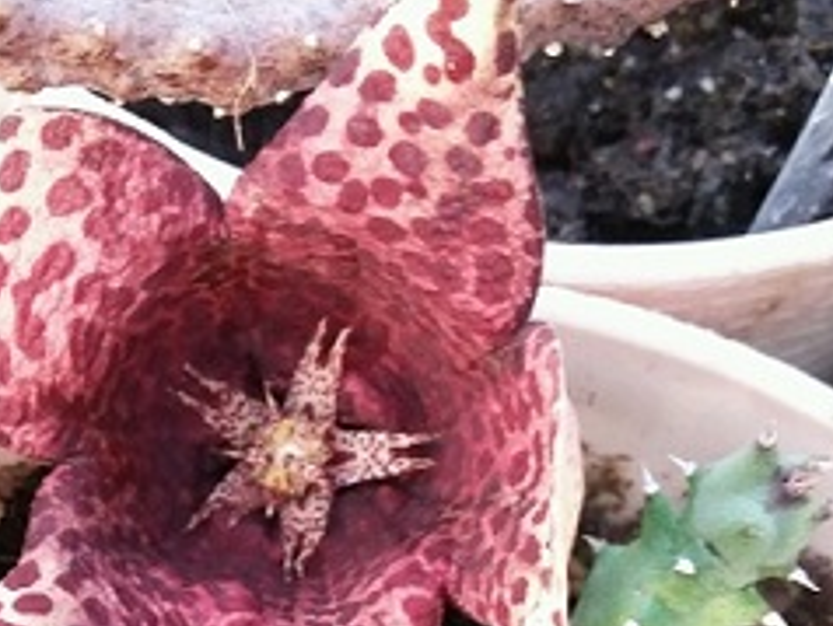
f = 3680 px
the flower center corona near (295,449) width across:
15 millimetres
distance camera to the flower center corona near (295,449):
219 millimetres
